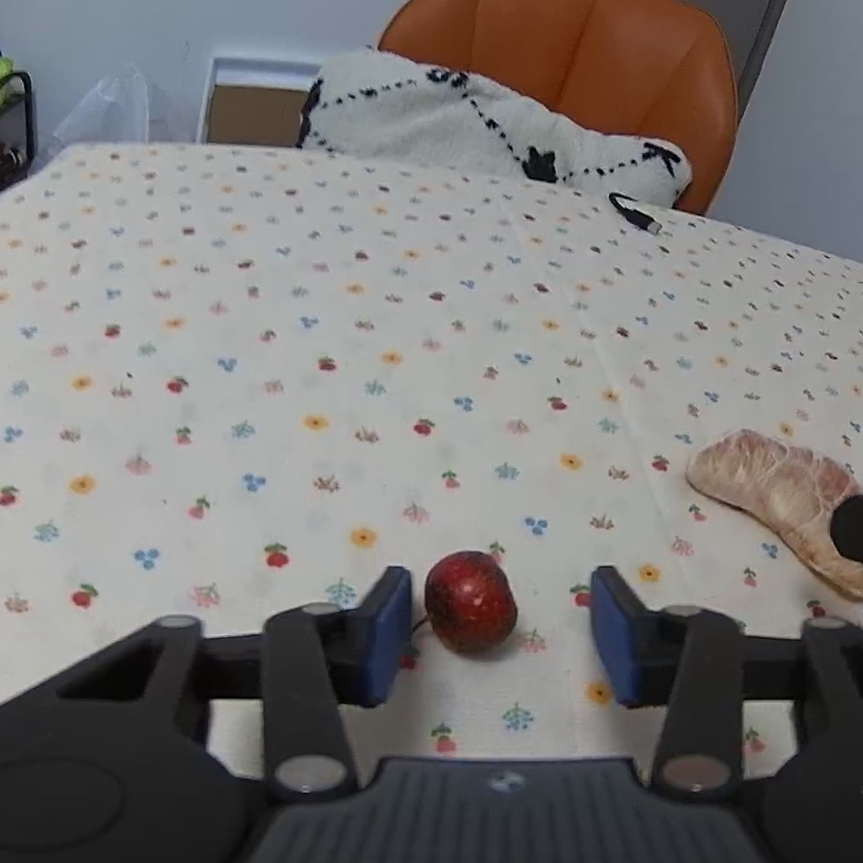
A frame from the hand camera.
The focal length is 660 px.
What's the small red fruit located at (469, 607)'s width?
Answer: roughly 2.2 centimetres
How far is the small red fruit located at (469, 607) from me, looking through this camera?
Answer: roughly 15.7 centimetres
